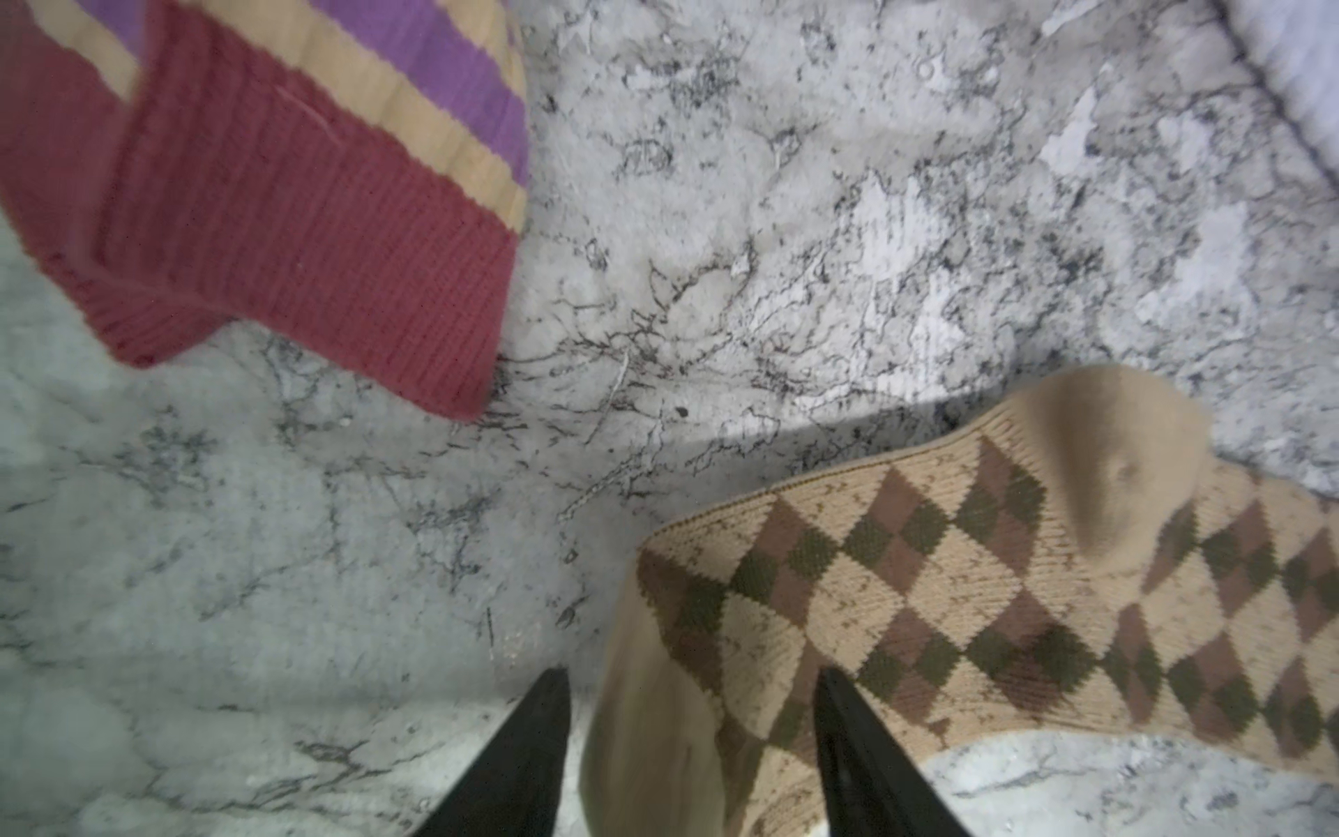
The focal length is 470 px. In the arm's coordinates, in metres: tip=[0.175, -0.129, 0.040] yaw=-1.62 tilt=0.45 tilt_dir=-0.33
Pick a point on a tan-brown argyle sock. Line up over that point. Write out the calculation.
Tan-brown argyle sock: at (1053, 570)
Going straight down, the gripper lands at: (668, 616)
Offset right in the picture ≈ 0.100 m
Offset up in the picture ≈ 0.013 m
Picture right, in the arm's axes = (cos(yaw), sin(yaw)) = (cos(-1.62), sin(-1.62)) = (-0.049, -0.999)
Picture up, in the arm's axes = (-sin(yaw), cos(yaw)) = (0.999, -0.049)
Move = offset right · picture right + offset up · picture up = 0.100 · (-0.049, -0.999) + 0.013 · (0.999, -0.049) = (0.008, -0.101) m
New position = tip + move = (0.175, -0.129) + (0.008, -0.101) = (0.183, -0.230) m
Length of the move = √(0.008² + (-0.101)²) = 0.101 m
Already lined up (within 0.02 m)? 0.101 ≥ 0.02, so no
